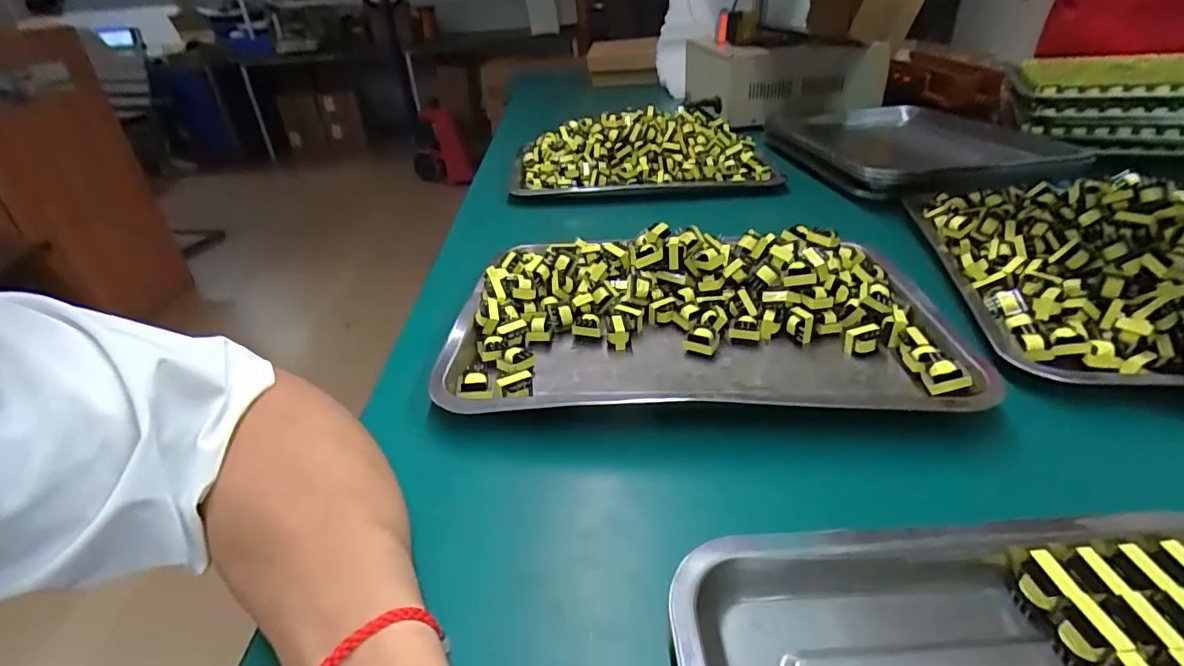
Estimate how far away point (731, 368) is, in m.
0.441
